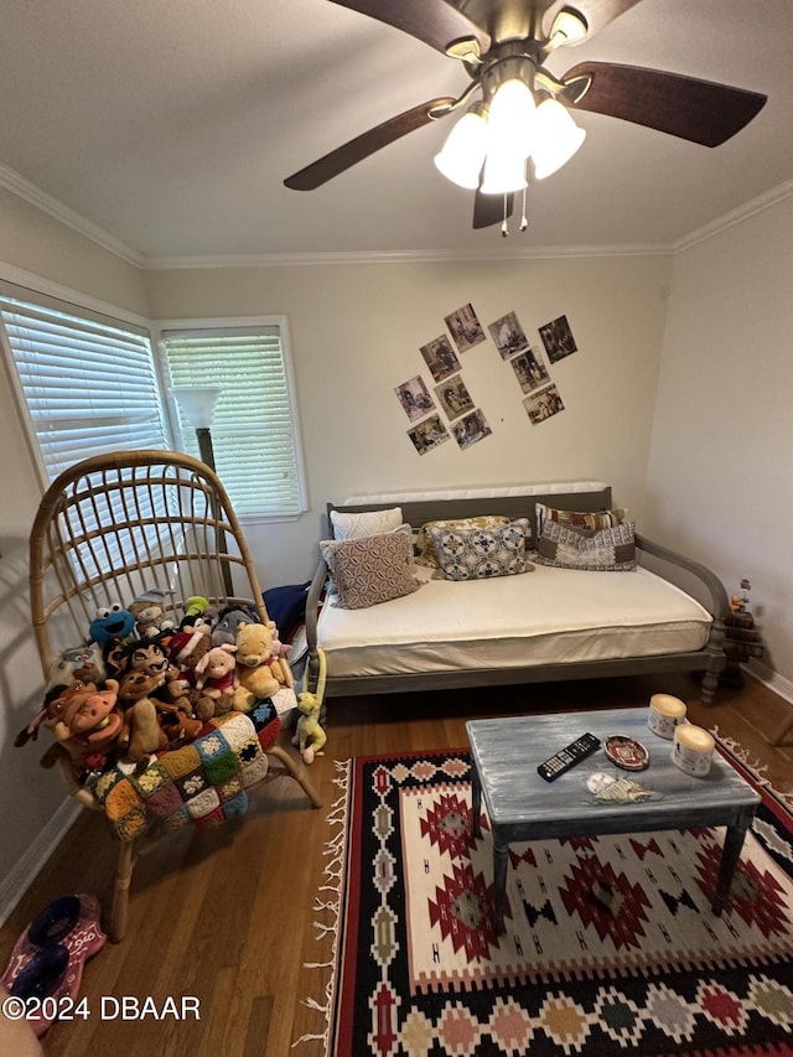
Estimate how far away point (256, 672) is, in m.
1.461
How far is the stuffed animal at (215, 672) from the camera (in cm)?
140.1
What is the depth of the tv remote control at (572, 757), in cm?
124.7
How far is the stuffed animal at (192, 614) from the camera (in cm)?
162.1
